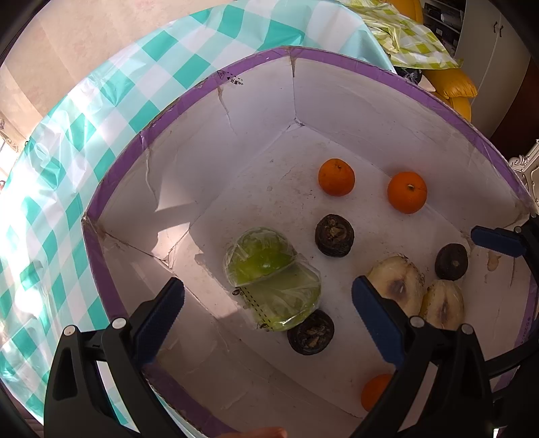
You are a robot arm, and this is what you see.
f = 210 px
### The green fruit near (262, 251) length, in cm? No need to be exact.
5 cm

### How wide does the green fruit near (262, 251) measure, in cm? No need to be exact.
4 cm

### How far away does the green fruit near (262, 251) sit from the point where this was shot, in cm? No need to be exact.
14 cm

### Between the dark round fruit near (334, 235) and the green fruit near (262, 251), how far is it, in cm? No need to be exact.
7 cm

